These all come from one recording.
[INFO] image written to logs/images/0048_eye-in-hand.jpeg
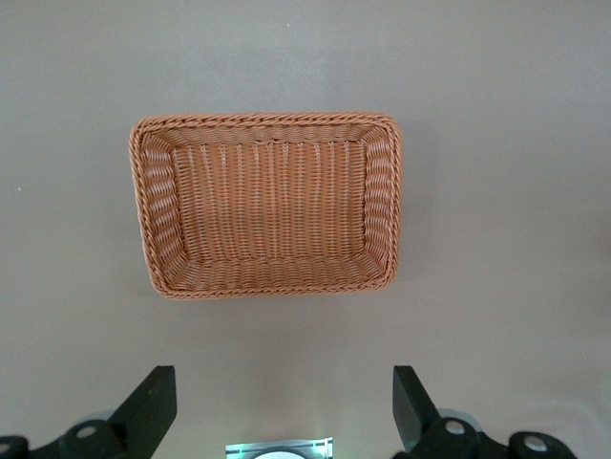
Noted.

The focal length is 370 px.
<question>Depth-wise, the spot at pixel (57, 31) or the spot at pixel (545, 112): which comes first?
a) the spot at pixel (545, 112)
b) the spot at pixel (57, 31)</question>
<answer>b</answer>
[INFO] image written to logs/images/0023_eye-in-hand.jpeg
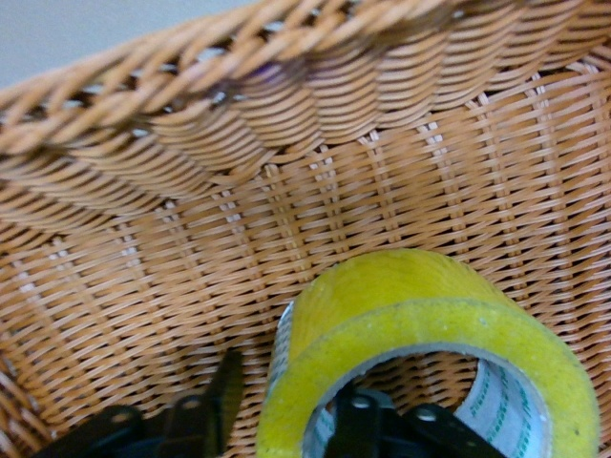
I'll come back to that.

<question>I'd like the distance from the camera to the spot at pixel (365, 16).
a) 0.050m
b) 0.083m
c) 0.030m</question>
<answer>b</answer>
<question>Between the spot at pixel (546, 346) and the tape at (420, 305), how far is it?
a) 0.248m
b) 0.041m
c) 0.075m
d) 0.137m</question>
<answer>b</answer>
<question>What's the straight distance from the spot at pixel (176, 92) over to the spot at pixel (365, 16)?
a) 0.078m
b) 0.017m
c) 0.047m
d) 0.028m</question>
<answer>c</answer>
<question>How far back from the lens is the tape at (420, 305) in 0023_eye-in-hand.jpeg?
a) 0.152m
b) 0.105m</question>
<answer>b</answer>
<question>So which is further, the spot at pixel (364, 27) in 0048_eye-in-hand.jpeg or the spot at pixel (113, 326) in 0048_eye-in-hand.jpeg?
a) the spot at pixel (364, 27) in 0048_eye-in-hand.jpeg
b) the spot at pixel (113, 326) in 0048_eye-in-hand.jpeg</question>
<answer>b</answer>
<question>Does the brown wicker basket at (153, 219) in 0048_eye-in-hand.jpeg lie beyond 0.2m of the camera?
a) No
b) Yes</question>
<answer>b</answer>
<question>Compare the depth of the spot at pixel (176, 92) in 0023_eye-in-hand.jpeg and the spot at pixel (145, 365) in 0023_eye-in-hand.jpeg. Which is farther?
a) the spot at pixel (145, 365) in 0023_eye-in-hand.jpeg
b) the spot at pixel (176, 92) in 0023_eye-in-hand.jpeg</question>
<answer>a</answer>
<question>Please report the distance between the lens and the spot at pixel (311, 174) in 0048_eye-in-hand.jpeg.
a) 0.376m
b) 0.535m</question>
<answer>b</answer>
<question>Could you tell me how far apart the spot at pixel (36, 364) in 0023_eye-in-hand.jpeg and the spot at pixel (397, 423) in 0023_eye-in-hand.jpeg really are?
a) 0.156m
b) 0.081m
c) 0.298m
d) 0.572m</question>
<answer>a</answer>
